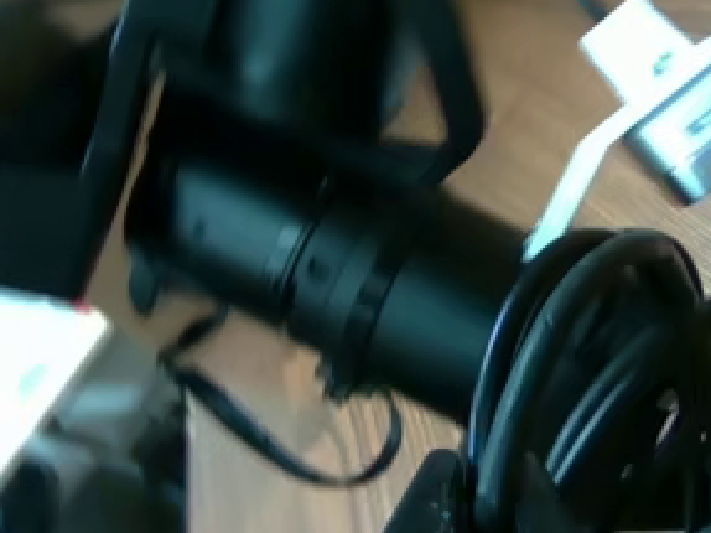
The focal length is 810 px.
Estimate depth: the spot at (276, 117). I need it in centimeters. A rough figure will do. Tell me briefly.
The spot at (276, 117) is at a depth of 19 centimeters.
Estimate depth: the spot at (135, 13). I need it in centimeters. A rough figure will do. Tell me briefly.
The spot at (135, 13) is at a depth of 19 centimeters.
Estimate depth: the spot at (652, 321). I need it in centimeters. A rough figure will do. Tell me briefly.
The spot at (652, 321) is at a depth of 16 centimeters.
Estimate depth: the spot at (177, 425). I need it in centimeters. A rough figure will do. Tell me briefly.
The spot at (177, 425) is at a depth of 254 centimeters.
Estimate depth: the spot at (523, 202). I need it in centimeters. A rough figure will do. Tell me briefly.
The spot at (523, 202) is at a depth of 52 centimeters.
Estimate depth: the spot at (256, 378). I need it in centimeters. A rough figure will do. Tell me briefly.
The spot at (256, 378) is at a depth of 76 centimeters.
